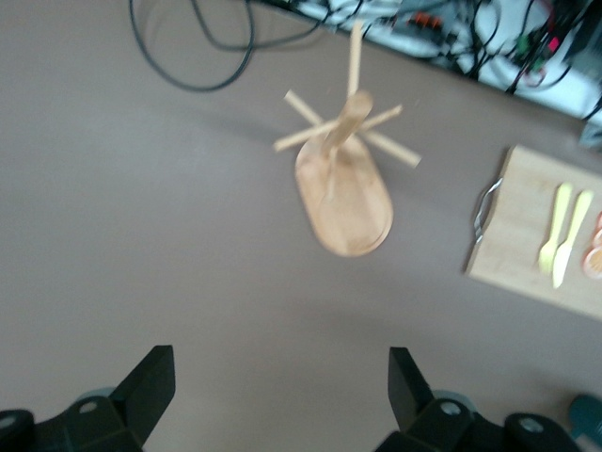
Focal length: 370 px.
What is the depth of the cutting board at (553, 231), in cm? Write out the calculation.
Physical size: about 24.2 cm
Opposite edges: (532, 298), (575, 168)
Apparent size = sqrt((575 - 532)^2 + (298 - 168)^2) = 137 px
Depth = focal length * physical size / apparent size = 370 * 24.2 / 137 = 65.4 cm
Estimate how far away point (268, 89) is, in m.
0.620
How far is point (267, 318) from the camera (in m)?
0.639
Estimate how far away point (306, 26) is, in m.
0.618
